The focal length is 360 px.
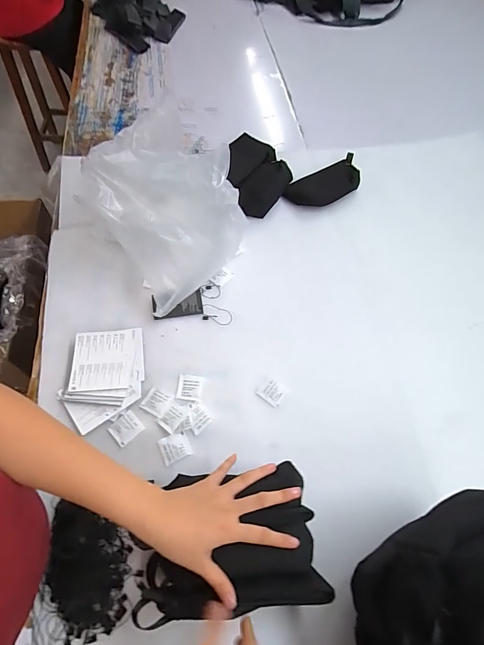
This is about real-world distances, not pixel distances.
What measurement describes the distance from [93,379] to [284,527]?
34.5cm

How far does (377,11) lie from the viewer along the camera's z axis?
5.255ft

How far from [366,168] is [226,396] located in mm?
680

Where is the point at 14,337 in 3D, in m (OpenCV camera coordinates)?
(-0.490, 0.032, 0.773)

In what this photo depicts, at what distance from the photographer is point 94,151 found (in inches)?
22.58

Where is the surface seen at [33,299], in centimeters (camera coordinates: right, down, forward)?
(-48.0, -5.4, 82.7)

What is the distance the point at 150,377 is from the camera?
0.59 meters

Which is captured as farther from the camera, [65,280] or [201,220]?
[65,280]

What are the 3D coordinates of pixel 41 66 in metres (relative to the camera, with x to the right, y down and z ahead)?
(-0.856, -1.095, 1.534)

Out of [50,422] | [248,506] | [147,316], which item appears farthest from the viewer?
[147,316]

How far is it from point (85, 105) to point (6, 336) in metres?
0.63

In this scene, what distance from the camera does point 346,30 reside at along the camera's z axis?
5.220 ft

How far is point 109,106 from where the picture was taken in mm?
980

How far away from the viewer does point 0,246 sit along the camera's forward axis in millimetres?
896

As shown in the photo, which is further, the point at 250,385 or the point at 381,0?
the point at 381,0

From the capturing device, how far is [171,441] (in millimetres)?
542

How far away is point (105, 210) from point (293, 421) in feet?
1.47

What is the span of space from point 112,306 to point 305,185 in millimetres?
512

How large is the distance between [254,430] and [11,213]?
97.8 cm

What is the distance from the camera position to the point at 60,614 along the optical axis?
0.43 meters

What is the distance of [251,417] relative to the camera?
577 mm

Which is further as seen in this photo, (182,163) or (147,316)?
(147,316)

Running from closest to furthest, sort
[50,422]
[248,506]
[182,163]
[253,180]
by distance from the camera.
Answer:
[50,422], [248,506], [182,163], [253,180]
